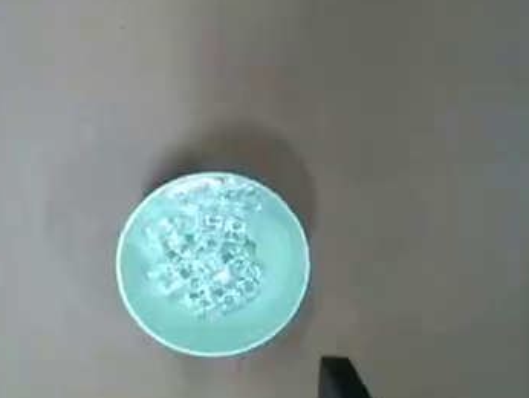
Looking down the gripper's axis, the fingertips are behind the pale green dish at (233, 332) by 27.0 cm.
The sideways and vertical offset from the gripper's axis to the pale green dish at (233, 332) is 4.3 cm to the right and 10.2 cm down.
